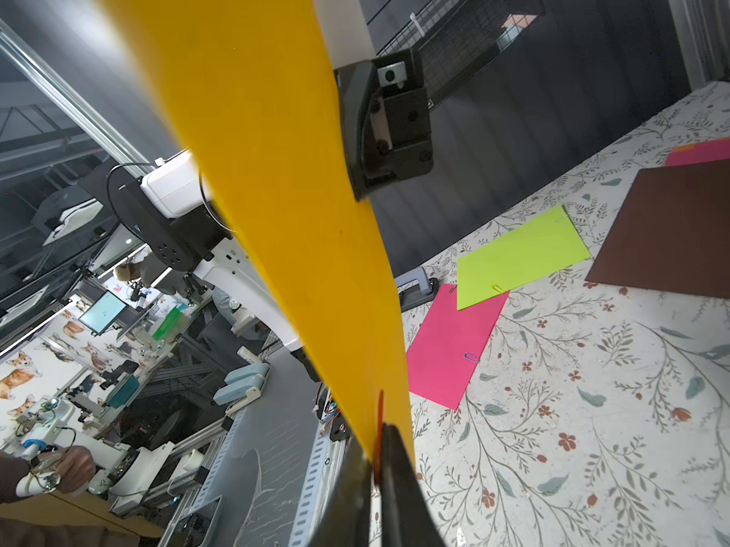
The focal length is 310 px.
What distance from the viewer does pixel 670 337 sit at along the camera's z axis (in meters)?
0.29

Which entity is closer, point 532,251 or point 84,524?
point 532,251

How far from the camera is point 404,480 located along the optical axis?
7.0cm

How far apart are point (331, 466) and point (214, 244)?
0.36 meters

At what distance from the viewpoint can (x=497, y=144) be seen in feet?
2.07

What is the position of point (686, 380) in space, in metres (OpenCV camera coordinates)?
(0.286, 0.088, 0.260)

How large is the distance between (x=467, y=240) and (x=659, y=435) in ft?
1.50

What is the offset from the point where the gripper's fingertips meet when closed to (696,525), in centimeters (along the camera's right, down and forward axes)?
(22.8, 11.6, 11.2)

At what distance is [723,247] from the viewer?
0.30 meters

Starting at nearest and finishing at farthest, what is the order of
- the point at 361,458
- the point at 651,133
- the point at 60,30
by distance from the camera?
the point at 361,458 → the point at 651,133 → the point at 60,30

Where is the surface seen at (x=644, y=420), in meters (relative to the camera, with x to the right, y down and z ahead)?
(0.249, 0.122, 0.262)

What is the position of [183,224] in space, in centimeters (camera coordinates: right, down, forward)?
(-24.2, -6.1, 42.3)

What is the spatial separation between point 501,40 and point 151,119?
715 millimetres

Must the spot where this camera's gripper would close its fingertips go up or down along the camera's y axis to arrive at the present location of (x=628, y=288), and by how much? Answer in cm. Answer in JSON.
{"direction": "up", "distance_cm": 3.2}

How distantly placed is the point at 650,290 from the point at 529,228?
0.776ft

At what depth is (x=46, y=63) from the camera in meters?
0.66

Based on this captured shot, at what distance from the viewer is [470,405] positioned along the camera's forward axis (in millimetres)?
394

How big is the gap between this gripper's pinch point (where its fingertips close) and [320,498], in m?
0.46

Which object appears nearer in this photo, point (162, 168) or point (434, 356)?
point (162, 168)

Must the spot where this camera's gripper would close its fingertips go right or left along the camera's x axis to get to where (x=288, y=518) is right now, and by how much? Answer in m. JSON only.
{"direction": "left", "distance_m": 0.121}

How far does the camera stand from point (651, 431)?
254mm

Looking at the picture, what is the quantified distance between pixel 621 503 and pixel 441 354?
0.27m

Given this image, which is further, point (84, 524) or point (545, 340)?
point (84, 524)

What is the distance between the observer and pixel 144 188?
38.8 centimetres

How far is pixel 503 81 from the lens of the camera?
572 millimetres

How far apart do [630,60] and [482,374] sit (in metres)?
0.59

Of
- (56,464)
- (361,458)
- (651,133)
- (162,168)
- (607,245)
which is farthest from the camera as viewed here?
(56,464)
